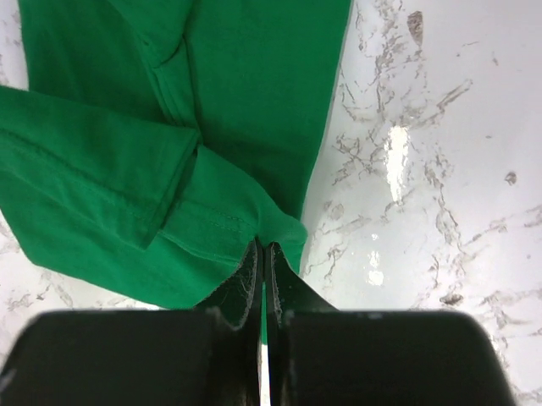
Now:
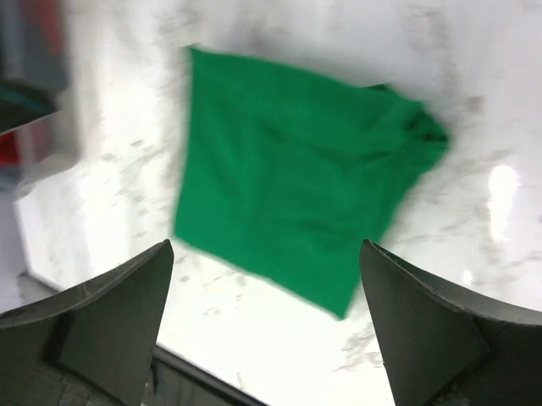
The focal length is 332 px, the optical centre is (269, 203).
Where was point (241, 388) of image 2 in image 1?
out of view
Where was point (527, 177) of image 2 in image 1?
[486, 123]
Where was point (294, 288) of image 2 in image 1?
hidden
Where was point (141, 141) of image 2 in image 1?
out of view
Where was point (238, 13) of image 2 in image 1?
out of view
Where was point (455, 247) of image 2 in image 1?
[403, 227]
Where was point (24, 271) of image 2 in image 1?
out of view
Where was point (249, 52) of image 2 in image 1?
out of view
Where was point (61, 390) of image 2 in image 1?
on the gripper
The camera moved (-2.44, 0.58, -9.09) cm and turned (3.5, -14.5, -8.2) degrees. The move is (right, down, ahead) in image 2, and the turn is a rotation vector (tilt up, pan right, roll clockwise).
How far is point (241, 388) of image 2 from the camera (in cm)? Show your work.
Same point in image 1: out of view, so can't triangulate
Depth by eye: about 44.0 cm
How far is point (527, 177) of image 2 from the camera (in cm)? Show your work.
Same point in image 1: (486, 123)
Lens distortion: small
Without the rotation = (486, 123) rotated by (-3.5, 14.5, 8.2) degrees = (640, 173)
Parallax in x = 640 - 527 = 113 px
Pixels from centre = 640 - 269 = 371 px
Depth = (focal length * move right - pixels from centre * move ahead) / parallax = (332 * (-2.44) - 371 * (-9.09)) / 113 = (-810.08 - (-3372.39)) / 113 = 2562.31 / 113 = 22.7 cm
